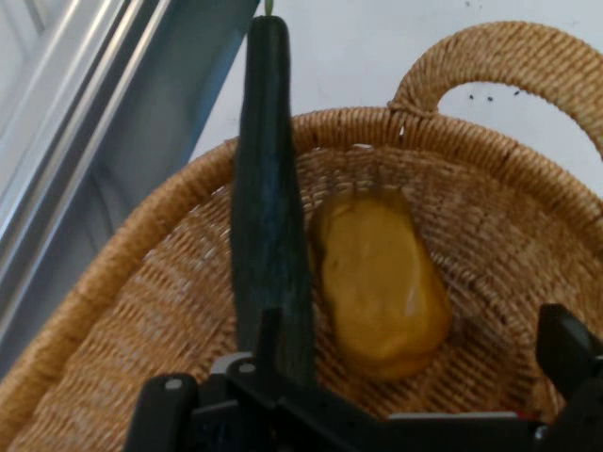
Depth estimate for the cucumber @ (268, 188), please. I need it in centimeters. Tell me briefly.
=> 24.2 cm.
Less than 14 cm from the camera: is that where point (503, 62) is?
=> nope
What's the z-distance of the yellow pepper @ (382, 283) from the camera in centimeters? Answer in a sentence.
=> I'd say 25.3 cm.
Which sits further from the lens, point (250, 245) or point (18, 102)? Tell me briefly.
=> Looks like point (18, 102).
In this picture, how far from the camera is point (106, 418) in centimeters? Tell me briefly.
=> Somewhere near 30.5 cm.
